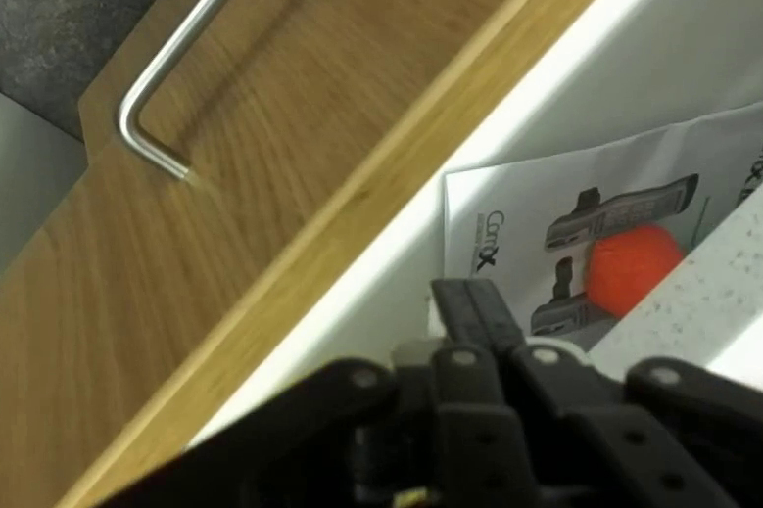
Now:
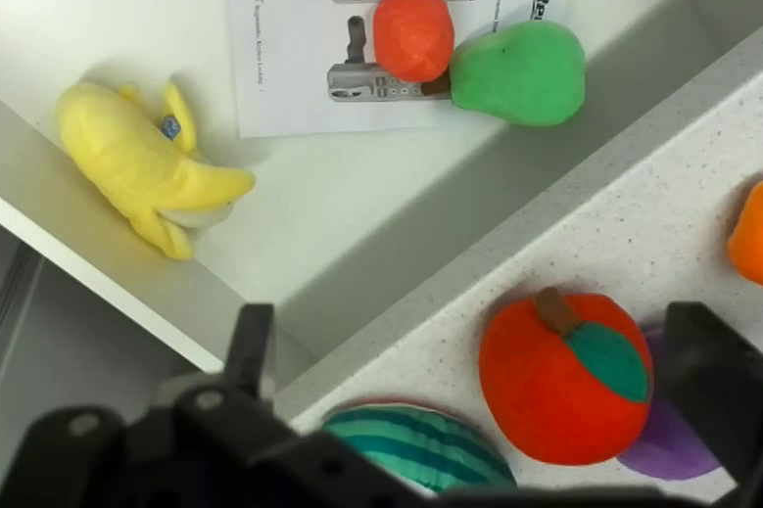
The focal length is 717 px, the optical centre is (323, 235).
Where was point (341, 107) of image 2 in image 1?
hidden
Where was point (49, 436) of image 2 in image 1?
on the gripper
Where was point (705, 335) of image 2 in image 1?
on the gripper
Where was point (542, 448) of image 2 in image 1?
out of view
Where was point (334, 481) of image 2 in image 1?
on the gripper
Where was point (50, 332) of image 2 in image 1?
out of view
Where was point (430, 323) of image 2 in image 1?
out of view
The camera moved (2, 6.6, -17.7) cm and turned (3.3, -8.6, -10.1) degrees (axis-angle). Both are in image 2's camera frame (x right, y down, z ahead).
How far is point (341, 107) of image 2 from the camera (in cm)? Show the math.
Match in image 1: hidden, so can't triangulate
Estimated depth ≈ 47.1 cm
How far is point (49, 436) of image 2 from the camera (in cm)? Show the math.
Match in image 1: it moves with the camera, so can't triangulate
Estimated depth ≈ 10.5 cm
